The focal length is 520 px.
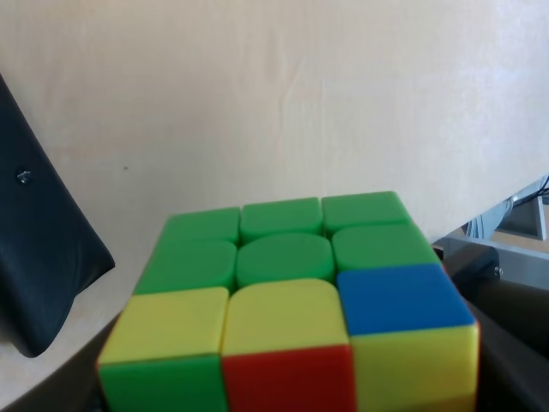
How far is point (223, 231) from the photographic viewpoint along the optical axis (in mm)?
115

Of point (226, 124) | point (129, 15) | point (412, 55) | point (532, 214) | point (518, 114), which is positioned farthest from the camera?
point (532, 214)

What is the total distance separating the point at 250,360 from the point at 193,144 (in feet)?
0.986

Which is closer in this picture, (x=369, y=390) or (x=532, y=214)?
(x=369, y=390)

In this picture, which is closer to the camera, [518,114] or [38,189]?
[38,189]

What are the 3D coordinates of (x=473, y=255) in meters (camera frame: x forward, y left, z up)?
(0.543, -0.203, -0.050)

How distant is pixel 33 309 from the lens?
0.282 meters

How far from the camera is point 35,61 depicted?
29.3cm

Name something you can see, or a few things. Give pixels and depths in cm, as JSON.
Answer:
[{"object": "cube", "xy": [292, 300], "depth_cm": 8.5}]

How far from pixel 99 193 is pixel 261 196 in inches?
5.00

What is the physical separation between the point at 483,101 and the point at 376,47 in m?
0.185

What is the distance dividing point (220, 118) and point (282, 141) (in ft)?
0.197

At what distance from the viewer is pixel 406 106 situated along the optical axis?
499 mm

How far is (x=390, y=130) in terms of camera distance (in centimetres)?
49.0

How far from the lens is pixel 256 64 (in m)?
0.385

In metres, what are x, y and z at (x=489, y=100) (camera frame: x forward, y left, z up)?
(0.587, -0.236, 0.118)

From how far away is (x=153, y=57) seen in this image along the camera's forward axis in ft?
1.099

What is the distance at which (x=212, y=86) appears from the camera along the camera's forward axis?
1.198 feet
